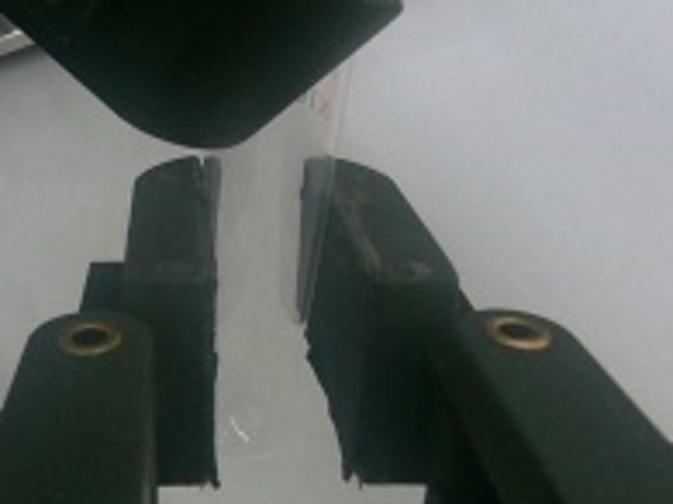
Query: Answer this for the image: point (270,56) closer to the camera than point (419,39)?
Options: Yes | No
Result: Yes
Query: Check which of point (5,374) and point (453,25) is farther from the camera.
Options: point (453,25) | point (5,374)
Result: point (453,25)
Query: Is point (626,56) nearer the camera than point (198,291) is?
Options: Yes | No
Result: No
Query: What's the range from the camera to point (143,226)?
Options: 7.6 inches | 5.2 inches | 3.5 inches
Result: 3.5 inches
